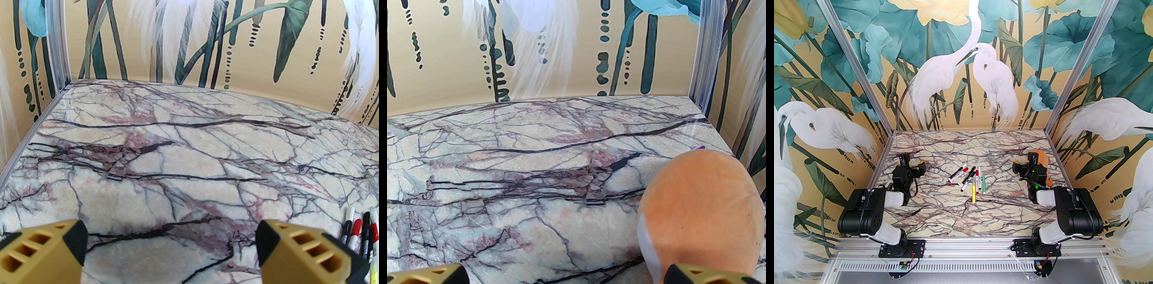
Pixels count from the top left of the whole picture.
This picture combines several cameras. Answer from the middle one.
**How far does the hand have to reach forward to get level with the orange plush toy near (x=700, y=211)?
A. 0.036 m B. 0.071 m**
A. 0.036 m

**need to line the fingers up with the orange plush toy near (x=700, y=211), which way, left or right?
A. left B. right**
B. right

